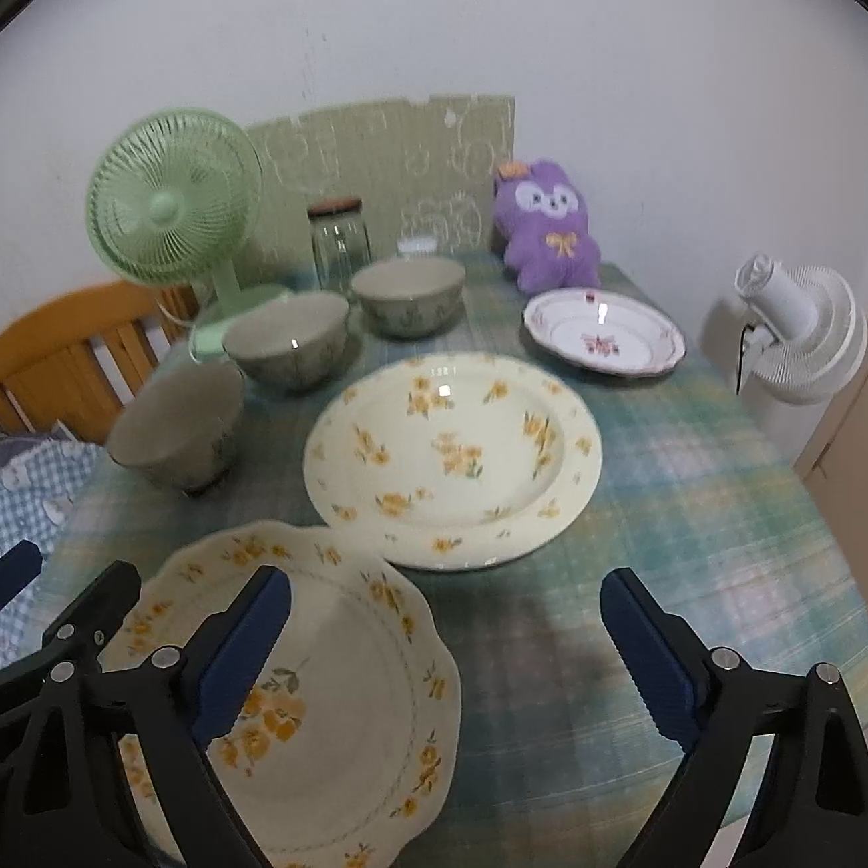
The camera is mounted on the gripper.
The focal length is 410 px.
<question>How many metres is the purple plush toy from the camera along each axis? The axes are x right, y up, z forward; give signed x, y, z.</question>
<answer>(0.127, 0.312, 0.462)</answer>
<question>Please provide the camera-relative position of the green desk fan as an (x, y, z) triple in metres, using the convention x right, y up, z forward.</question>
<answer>(-0.270, 0.267, 0.280)</answer>
